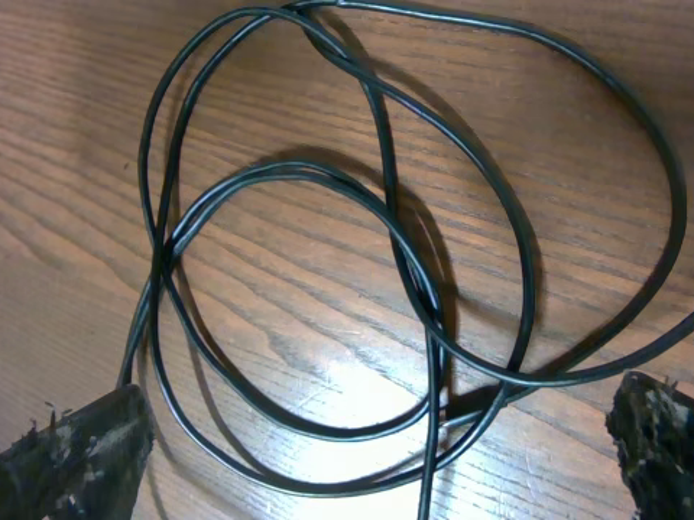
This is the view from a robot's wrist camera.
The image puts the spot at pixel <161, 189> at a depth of 10.0 inches.
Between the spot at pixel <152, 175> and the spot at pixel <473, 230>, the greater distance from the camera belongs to the spot at pixel <152, 175>.
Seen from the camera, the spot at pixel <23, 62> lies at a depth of 11.5 inches.
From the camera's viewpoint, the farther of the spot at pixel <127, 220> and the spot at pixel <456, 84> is the spot at pixel <127, 220>.
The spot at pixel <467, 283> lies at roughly 7.7 inches from the camera.
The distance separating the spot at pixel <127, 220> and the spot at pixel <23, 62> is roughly 5.1 inches.
